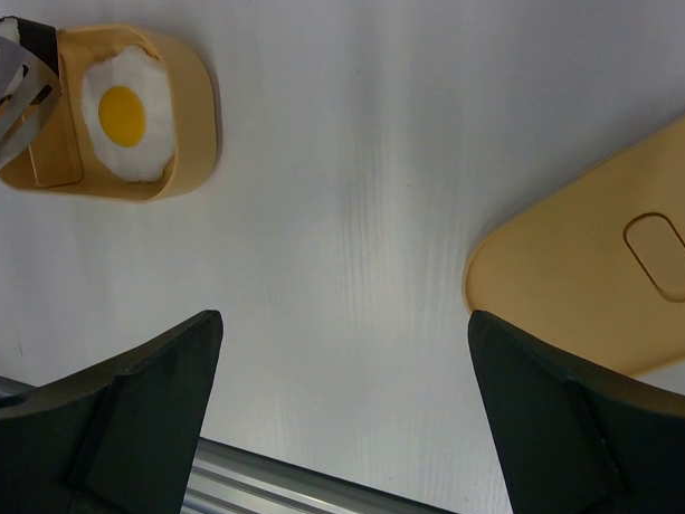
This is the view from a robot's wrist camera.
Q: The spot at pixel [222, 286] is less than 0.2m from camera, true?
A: No.
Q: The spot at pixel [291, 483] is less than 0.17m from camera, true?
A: No.
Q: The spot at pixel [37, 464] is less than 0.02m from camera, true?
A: No.
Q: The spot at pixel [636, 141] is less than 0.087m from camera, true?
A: No.
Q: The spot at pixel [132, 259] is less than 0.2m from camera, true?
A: No.
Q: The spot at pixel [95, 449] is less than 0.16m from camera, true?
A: Yes.
